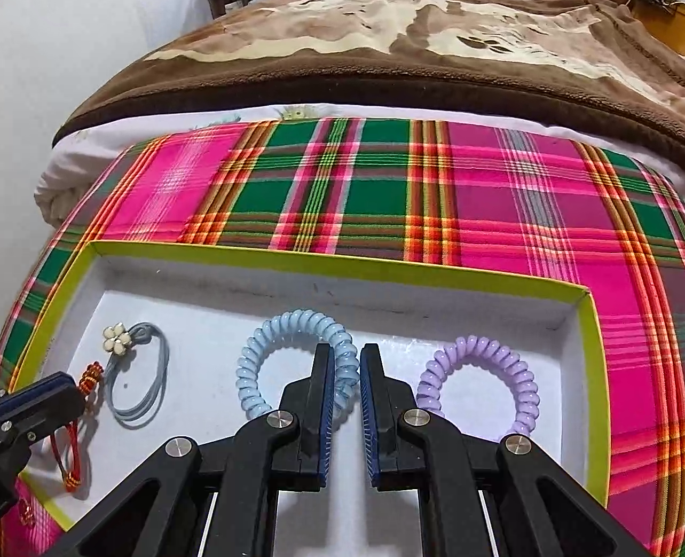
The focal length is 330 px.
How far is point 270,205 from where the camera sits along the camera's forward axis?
20.7 cm

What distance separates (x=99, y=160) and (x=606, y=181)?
2.211 feet

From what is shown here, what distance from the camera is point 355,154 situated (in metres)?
0.224

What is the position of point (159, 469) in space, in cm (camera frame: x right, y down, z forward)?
(-4.1, 4.3, 5.6)

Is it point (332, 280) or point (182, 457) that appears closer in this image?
point (182, 457)

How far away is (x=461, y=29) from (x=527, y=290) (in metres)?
0.859

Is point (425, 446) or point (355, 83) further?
point (355, 83)

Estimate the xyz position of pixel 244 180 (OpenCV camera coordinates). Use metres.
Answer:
(-0.071, -0.071, 0.226)

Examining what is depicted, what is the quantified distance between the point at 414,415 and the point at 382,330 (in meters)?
0.065

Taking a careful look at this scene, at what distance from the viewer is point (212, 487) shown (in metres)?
0.064

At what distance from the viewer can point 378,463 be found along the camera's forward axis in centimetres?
6.9

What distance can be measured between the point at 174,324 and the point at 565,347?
0.195 metres

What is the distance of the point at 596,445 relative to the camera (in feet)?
0.263

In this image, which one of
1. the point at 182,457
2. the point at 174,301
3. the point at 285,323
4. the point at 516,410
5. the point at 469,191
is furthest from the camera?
the point at 469,191

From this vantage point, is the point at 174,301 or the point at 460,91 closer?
the point at 174,301

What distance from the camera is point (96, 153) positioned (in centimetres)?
42.0

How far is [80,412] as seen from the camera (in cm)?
11.8

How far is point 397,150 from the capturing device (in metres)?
0.221

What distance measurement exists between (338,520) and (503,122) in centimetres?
37.7

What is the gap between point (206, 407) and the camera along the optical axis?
0.438 ft

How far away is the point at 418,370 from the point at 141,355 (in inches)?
5.61

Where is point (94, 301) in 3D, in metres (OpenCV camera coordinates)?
(-0.168, 0.016, 0.176)

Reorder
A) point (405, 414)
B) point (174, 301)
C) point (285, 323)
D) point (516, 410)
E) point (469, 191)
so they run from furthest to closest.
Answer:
point (469, 191) → point (174, 301) → point (285, 323) → point (516, 410) → point (405, 414)
